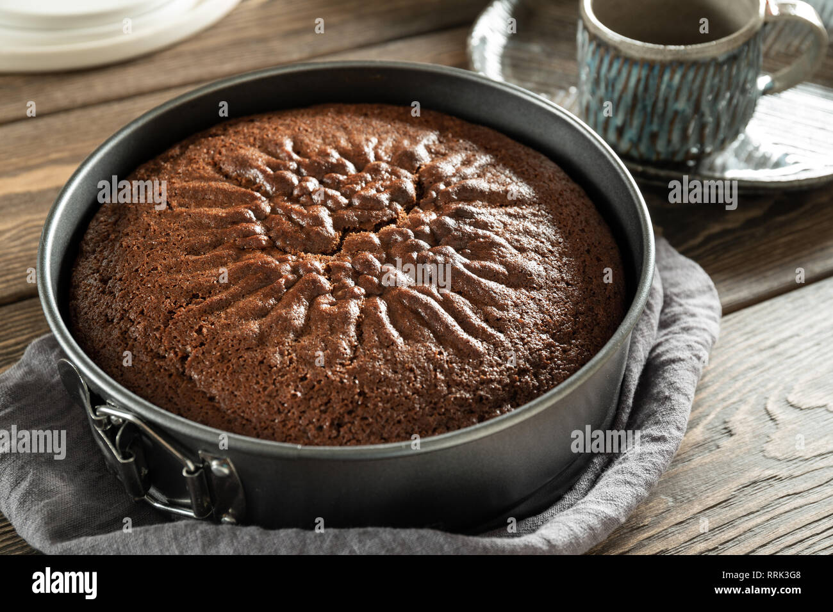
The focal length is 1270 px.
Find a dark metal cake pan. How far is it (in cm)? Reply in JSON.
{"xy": [354, 474], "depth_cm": 44.5}
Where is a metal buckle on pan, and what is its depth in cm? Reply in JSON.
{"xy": [134, 468], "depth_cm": 48.1}
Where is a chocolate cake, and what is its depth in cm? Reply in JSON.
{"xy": [348, 274], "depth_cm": 51.0}
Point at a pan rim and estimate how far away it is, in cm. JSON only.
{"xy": [336, 451], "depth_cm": 43.6}
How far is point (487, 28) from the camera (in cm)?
75.1
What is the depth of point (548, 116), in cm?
57.3
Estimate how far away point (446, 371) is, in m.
0.482
